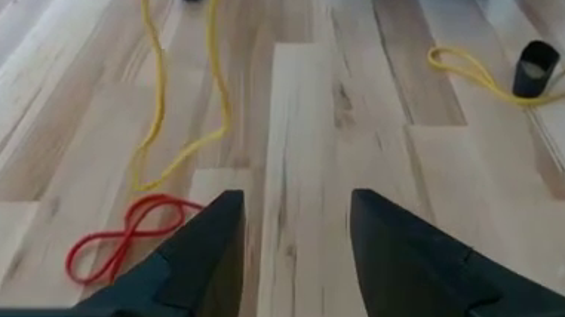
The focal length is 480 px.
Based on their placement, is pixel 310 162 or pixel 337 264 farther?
pixel 310 162

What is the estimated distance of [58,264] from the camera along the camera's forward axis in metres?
0.248

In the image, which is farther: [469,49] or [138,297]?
[469,49]

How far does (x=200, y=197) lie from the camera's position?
0.919ft

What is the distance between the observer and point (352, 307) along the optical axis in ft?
0.764

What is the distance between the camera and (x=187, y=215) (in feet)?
0.886

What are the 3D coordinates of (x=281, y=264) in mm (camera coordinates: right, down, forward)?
(-1, 54, 249)

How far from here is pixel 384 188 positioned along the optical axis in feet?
0.933

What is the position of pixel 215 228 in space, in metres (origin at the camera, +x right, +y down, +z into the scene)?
(-0.012, 0.012, 0.083)

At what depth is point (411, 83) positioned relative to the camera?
1.165 feet

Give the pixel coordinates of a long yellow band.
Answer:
(181, 36)

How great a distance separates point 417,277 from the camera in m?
0.075

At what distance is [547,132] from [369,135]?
0.375ft

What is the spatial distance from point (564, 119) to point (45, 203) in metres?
0.334

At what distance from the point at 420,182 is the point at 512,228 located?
5.3 centimetres

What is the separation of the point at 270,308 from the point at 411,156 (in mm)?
132

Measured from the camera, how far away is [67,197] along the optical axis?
27.9cm

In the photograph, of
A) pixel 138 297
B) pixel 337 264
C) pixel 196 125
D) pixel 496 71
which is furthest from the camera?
pixel 496 71
